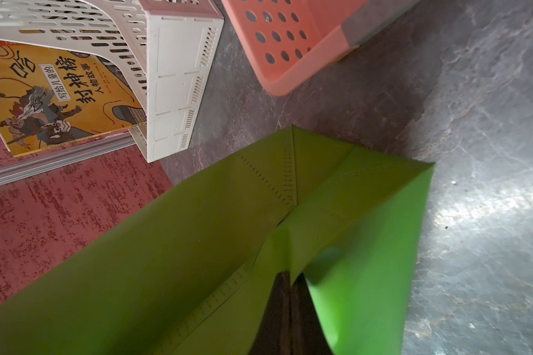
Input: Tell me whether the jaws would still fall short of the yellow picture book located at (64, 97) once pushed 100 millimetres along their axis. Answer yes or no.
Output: Yes.
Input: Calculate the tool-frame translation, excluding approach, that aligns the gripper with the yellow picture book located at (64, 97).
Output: The sideways and vertical offset from the gripper's axis to the yellow picture book located at (64, 97) is 31.6 centimetres left and 3.7 centimetres up.
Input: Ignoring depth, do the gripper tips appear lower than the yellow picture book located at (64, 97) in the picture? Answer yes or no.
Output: Yes.
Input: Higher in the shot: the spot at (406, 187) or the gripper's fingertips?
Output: The spot at (406, 187) is higher in the shot.
